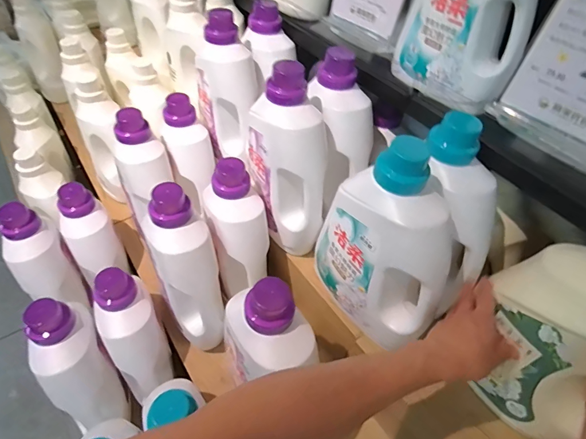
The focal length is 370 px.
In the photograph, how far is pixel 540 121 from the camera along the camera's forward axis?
1.627 ft

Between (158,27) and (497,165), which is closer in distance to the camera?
(497,165)

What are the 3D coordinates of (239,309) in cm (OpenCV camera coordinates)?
(-7.3, 12.1, 50.3)

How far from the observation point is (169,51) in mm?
917

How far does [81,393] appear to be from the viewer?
1.964ft

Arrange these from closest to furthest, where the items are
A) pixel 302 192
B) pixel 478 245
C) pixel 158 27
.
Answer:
pixel 478 245, pixel 302 192, pixel 158 27

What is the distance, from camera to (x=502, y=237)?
0.629 meters

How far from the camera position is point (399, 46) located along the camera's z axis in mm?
627

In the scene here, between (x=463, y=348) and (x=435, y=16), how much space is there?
0.458 metres

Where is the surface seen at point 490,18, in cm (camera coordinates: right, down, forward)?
(26.3, -27.0, 49.8)

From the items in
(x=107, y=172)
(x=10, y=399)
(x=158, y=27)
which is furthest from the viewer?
(x=10, y=399)

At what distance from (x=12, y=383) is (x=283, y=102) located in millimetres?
1745

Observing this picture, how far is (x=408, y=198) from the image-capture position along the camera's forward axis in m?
0.474

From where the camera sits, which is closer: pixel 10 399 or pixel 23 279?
pixel 23 279

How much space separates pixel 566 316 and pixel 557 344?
3.9 cm

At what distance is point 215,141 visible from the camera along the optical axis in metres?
0.830

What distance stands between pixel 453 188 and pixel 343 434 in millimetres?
340

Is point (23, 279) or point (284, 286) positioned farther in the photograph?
point (23, 279)

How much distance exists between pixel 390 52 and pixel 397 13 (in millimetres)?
60

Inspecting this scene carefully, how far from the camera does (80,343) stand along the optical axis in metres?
0.601

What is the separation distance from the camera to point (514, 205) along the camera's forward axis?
632mm

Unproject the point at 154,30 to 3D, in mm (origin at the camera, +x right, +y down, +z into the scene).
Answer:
(-385, -524, 991)

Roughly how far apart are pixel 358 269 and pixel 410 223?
0.124 metres
